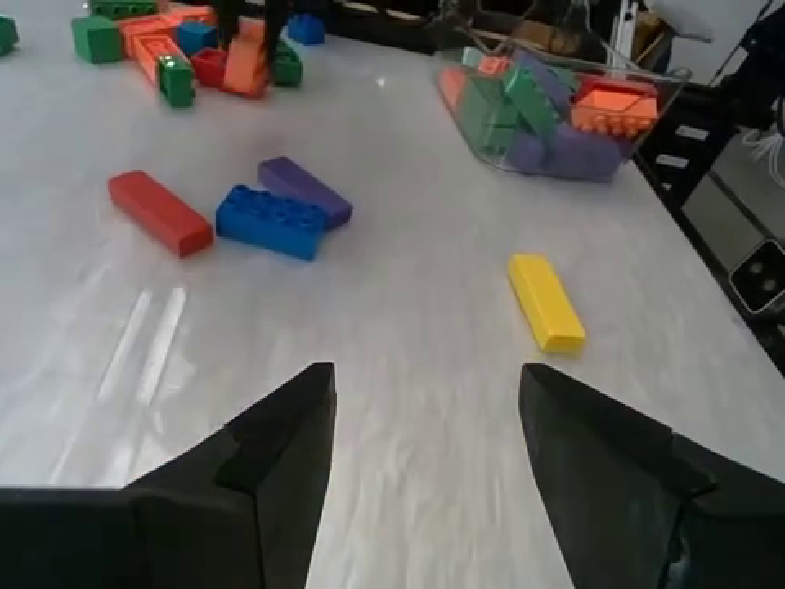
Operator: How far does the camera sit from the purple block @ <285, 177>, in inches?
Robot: 14.7 inches
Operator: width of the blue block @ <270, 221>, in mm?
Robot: 33 millimeters
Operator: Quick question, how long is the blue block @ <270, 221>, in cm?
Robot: 6.5 centimeters
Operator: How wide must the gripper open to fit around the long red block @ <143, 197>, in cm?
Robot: 2.8 centimeters
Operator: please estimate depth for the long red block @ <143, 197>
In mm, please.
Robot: 327 millimeters
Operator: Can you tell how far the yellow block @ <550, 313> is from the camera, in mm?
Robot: 320 millimeters
